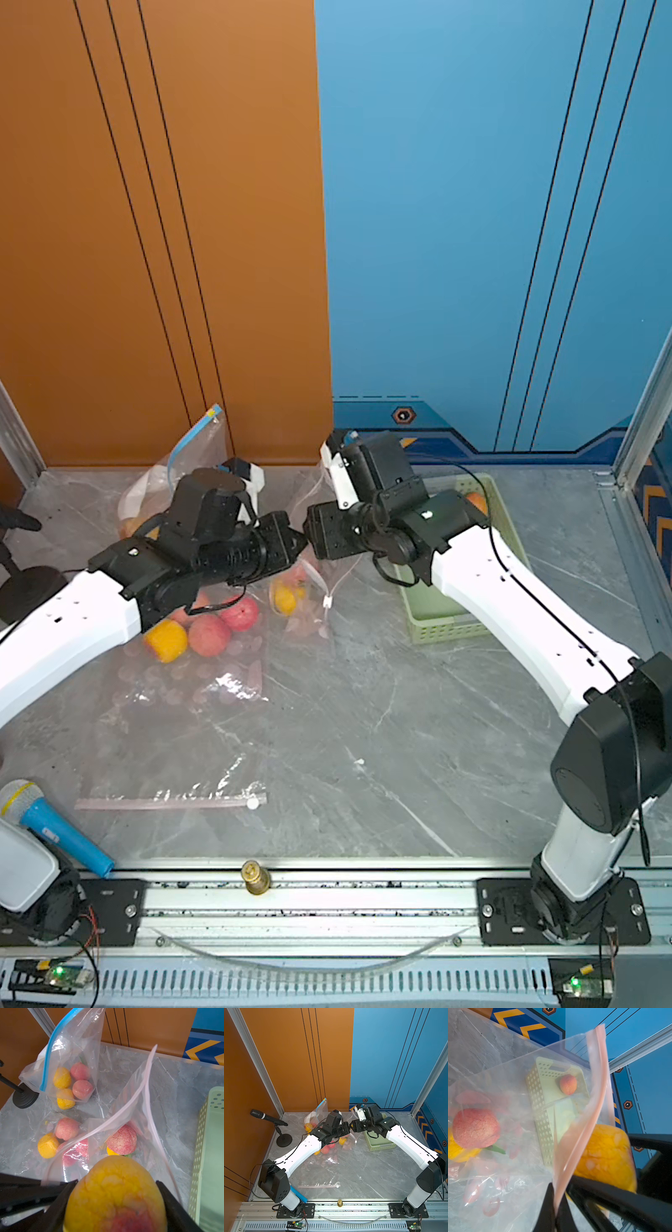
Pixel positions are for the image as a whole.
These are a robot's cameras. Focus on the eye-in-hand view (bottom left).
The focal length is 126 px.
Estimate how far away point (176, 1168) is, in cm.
30.8
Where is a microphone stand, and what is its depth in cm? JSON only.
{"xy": [25, 1098], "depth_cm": 48.9}
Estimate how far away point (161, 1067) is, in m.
0.416
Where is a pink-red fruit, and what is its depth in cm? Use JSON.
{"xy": [122, 1139], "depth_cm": 24.2}
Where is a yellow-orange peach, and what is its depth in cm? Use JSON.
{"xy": [115, 1198], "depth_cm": 6.9}
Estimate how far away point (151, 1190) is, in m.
0.074
